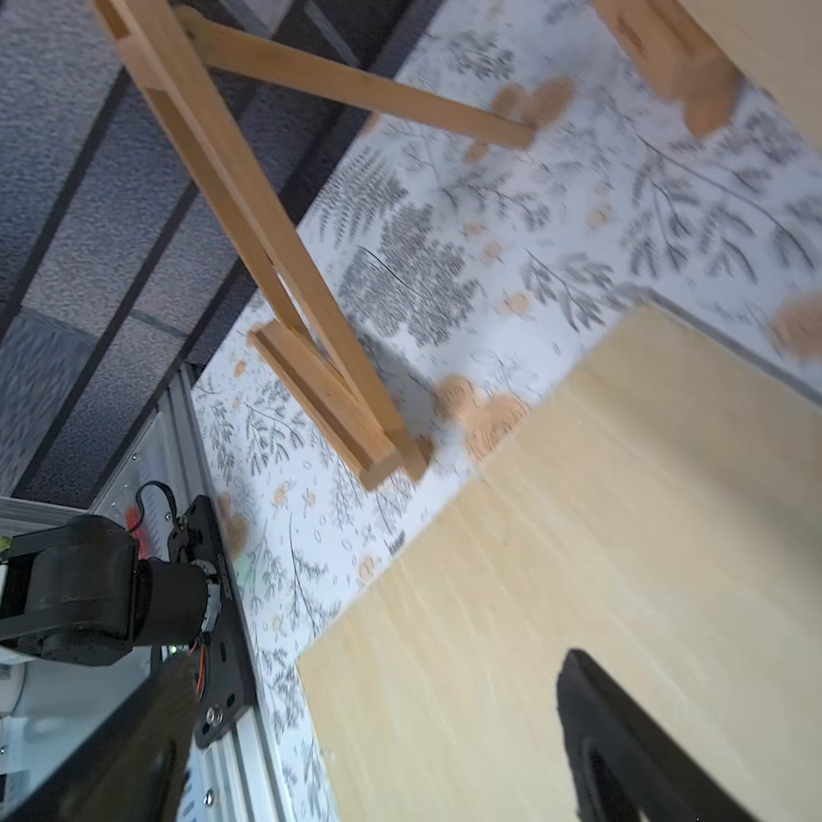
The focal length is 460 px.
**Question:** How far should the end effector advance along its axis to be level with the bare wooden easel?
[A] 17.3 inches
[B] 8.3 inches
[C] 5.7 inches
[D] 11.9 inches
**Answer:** [C]

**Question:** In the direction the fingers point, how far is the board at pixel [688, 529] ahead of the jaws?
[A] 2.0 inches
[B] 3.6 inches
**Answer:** [B]

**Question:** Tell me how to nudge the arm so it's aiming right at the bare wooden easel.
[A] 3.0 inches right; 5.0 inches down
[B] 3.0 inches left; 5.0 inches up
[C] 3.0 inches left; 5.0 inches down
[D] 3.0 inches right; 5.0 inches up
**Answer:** [B]

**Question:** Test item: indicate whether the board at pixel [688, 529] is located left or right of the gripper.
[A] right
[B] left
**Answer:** [A]

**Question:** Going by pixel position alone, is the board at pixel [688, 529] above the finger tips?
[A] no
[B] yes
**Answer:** [B]

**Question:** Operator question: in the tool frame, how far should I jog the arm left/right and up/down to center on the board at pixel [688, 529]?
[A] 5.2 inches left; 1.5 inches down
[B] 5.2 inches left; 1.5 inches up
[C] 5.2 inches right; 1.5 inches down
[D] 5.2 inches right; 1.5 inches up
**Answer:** [C]

